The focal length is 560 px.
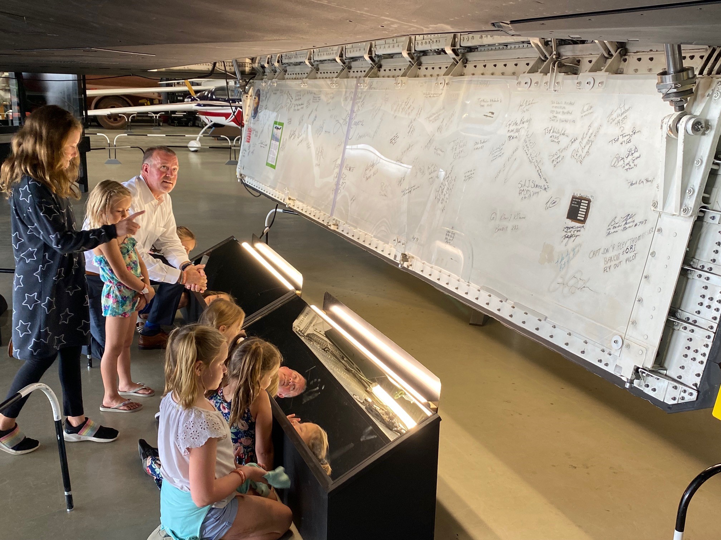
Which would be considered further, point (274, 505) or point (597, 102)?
point (597, 102)

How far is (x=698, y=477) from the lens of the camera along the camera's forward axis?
1.75 meters

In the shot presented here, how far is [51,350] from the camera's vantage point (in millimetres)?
2992

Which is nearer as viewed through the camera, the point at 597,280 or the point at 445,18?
the point at 445,18

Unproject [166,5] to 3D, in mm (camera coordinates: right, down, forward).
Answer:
(-558, -761, 1606)

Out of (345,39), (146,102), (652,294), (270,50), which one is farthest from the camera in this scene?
(146,102)

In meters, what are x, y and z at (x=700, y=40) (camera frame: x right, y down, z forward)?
(1.13, -0.76, 1.86)

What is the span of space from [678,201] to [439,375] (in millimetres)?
2417

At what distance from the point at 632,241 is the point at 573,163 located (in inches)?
25.3

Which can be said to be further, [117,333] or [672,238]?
[117,333]

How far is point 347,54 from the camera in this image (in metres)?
6.45

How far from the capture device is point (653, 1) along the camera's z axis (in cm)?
113

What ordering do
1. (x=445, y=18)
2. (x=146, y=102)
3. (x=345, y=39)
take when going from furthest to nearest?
(x=146, y=102)
(x=345, y=39)
(x=445, y=18)

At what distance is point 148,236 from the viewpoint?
439 centimetres

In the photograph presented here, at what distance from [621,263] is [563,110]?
1.06 m

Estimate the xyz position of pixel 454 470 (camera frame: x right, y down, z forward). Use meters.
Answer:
(0.56, 1.21, 3.36)

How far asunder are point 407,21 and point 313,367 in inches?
80.8

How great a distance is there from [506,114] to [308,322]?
78.9 inches

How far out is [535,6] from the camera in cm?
129

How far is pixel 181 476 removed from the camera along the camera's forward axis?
2.27m

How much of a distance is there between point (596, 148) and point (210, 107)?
62.8ft

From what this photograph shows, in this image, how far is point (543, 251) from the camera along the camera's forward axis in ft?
11.6

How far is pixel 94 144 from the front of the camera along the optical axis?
1950cm
